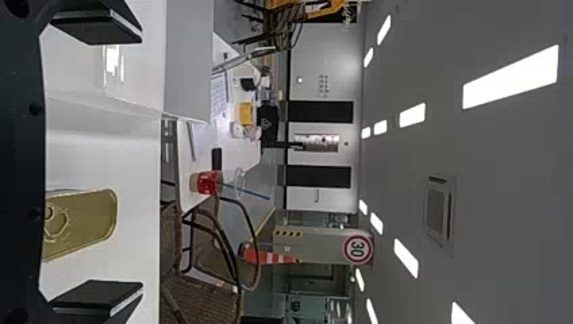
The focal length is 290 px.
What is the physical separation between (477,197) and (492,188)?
24.4 centimetres

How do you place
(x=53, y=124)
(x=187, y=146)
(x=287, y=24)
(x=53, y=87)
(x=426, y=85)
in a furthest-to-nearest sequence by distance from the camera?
(x=426, y=85)
(x=287, y=24)
(x=187, y=146)
(x=53, y=124)
(x=53, y=87)

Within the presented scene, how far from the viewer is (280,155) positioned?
8589 millimetres

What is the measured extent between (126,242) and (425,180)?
14.422 feet

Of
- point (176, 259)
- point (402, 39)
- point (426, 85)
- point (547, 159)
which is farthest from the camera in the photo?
point (402, 39)

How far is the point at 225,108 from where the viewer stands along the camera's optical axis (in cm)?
118.0

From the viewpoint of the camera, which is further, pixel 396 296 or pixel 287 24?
pixel 396 296

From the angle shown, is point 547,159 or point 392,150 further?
point 392,150

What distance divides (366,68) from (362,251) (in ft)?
18.776

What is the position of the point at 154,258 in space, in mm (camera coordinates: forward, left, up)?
(503, 234, -169)

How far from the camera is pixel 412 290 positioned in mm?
4459

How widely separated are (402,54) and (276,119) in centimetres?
465.0

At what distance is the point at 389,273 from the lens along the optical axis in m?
5.655

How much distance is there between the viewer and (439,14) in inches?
158.33

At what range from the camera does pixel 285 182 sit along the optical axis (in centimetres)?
887.7

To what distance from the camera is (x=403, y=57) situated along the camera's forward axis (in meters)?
5.499

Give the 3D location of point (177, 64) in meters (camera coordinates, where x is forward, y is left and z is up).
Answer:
(0.504, 0.194, 0.167)

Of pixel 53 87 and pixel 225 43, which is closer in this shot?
pixel 53 87

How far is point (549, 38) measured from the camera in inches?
84.65

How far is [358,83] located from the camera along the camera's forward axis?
8489 mm

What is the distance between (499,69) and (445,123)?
1.116m

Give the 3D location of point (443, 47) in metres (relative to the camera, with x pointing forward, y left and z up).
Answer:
(3.842, -2.023, 1.494)

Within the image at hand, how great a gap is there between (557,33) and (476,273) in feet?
7.105
